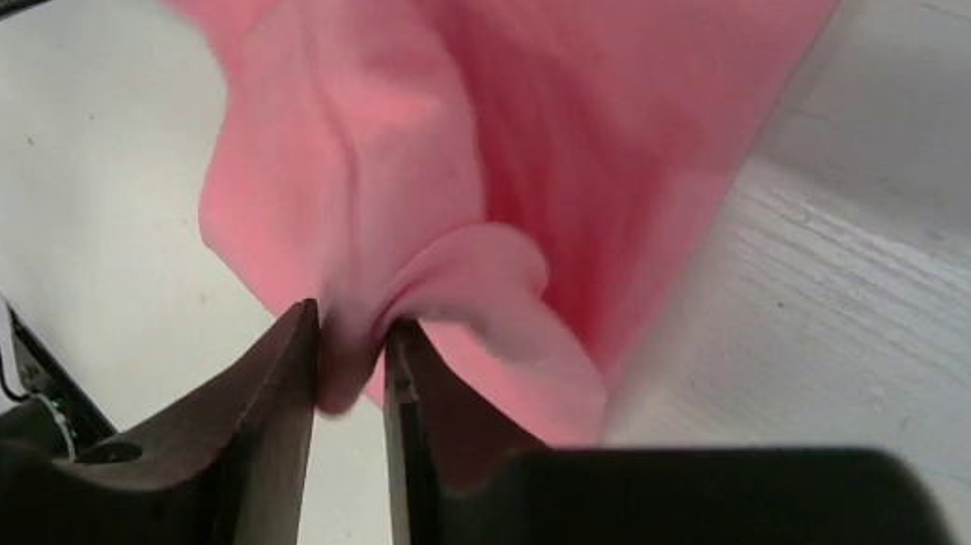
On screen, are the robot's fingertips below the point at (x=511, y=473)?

No.

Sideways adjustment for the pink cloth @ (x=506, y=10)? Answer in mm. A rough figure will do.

41 mm to the right.

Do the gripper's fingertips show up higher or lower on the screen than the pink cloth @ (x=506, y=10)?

Lower.

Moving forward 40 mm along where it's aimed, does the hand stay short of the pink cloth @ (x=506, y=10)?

Yes.

